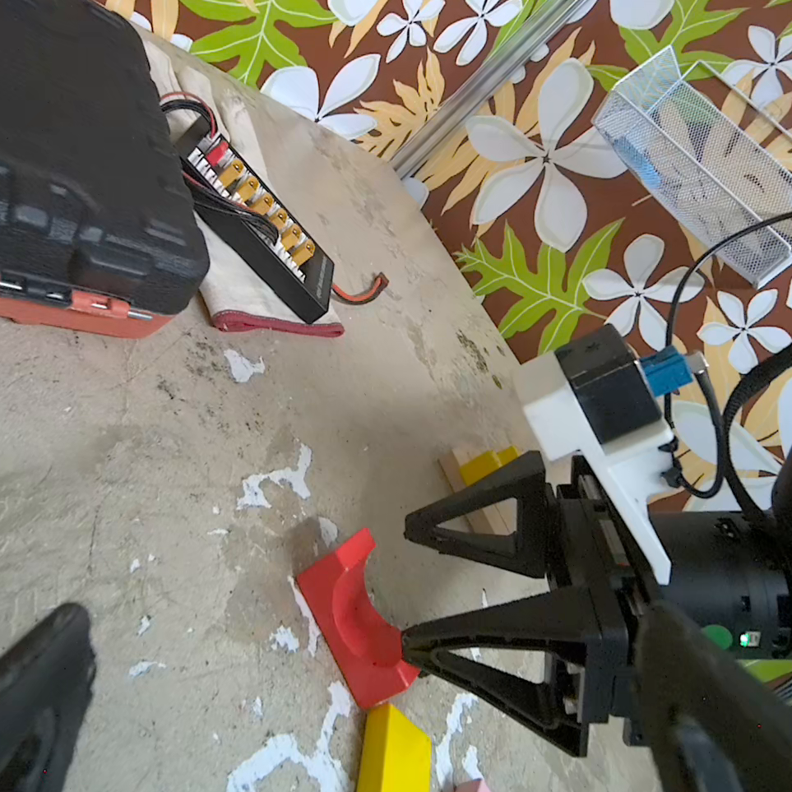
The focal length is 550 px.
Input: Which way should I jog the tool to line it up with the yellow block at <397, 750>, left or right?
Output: right
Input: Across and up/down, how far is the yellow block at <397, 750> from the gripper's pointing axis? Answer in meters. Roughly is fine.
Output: 0.02m to the right / 0.16m down
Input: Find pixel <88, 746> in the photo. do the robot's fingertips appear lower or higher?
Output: higher
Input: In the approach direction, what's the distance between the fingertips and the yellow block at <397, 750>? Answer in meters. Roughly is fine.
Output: 0.07m
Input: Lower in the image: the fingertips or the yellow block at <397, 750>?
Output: the yellow block at <397, 750>
